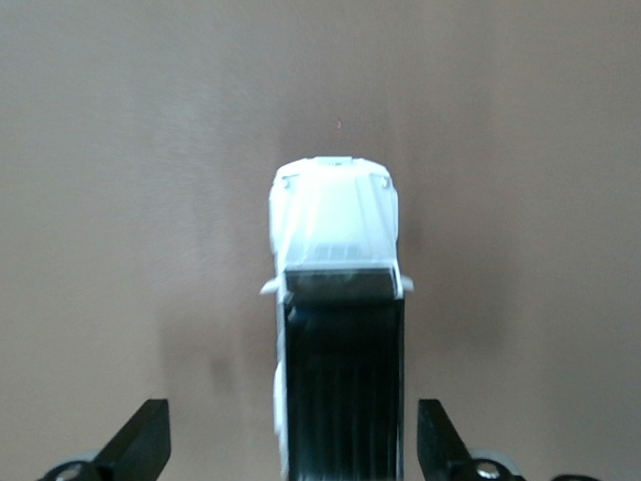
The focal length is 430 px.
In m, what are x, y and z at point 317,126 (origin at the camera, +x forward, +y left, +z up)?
(0.186, 0.001, 0.050)

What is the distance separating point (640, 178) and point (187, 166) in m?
0.205

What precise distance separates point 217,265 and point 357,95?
3.82 inches

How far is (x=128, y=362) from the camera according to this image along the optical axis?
0.191m

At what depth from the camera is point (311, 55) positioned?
18.4cm

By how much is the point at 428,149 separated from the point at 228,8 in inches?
4.12

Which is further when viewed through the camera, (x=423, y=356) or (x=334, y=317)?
(x=423, y=356)

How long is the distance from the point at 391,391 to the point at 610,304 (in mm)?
134

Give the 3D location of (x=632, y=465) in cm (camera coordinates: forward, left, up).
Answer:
(20.5, -15.2, -11.0)

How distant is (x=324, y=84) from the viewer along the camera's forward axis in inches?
7.28

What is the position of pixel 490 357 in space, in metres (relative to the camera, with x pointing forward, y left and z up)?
(0.198, -0.080, -0.055)

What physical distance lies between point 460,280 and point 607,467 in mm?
120

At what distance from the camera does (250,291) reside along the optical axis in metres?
0.191

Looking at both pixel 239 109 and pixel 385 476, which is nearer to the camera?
pixel 385 476

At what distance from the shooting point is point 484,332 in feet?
0.645

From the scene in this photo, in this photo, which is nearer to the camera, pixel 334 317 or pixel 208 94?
pixel 334 317

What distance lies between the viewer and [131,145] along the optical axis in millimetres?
184

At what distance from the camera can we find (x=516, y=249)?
0.637 feet

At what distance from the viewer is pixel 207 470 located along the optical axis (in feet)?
0.645

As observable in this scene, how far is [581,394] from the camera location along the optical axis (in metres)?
0.201

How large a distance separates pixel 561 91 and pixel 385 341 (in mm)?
144
